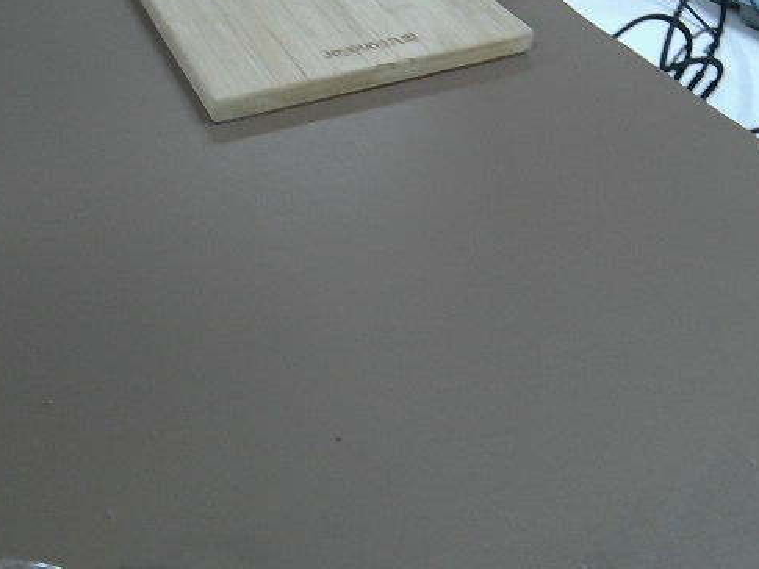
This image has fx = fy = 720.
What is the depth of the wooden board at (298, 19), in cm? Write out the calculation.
Actual span ≈ 25.4 cm
Edge pixels: (155, 24), (509, 12)
Span in the image = √((509 − 155)² + (24 − 12)²) = 354 px
Depth = focal length × actual span ÷ span in the image = 720 × 25.4 ÷ 354 = 51.7 cm
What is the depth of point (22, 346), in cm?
33.0
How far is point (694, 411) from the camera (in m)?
0.322
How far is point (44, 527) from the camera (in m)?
0.274
